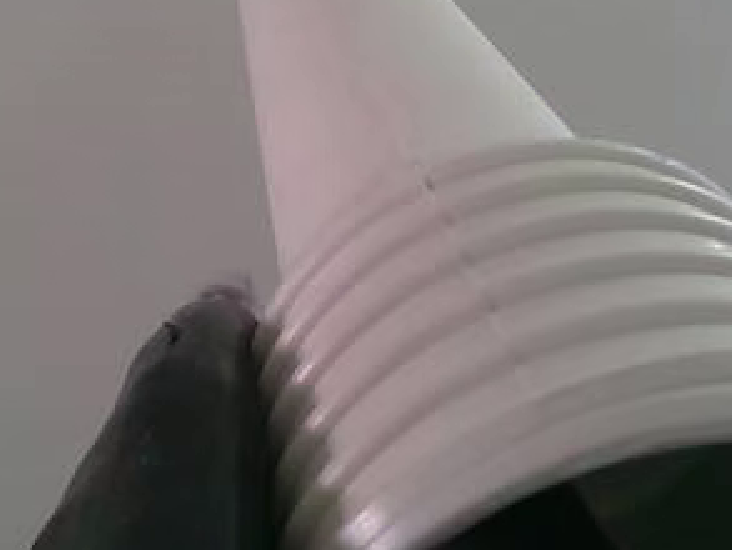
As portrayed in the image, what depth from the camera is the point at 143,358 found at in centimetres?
7.2

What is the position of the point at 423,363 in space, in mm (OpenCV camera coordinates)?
(3, 6, 66)

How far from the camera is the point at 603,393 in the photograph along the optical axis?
0.198 ft

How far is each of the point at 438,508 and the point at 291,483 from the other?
0.013 meters

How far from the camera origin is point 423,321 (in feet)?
0.220

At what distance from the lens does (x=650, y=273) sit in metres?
0.068

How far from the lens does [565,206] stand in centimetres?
7.2

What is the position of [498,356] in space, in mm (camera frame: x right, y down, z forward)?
(8, 5, 63)

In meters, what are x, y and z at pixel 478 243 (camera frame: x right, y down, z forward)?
(0.007, -0.002, 0.070)

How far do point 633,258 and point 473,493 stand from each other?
0.019 meters

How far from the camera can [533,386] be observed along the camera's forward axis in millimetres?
61

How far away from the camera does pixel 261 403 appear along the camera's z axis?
7.3cm

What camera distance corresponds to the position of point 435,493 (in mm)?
60

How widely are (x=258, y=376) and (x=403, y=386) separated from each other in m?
0.015

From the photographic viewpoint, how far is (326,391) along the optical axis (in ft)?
0.228
